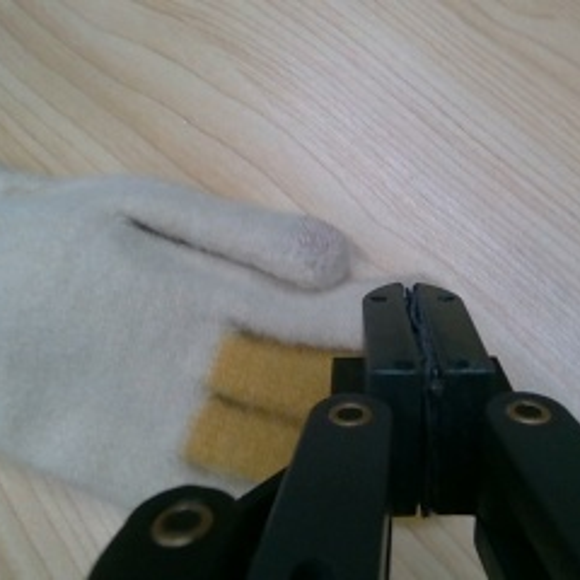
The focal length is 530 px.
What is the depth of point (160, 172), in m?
0.17
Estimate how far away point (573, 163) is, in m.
0.17
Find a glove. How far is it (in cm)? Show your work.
Location: (56, 293)
Edges: (52, 473), (124, 177)
Size in the image = sqrt((124 - 52)^2 + (473 - 177)^2) = 305 px
Real size: about 8.2 cm
Distance from the camera = focal length * real size / size in the image = 530 * 8.2 / 305 = 14.2 cm
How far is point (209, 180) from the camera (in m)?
0.17
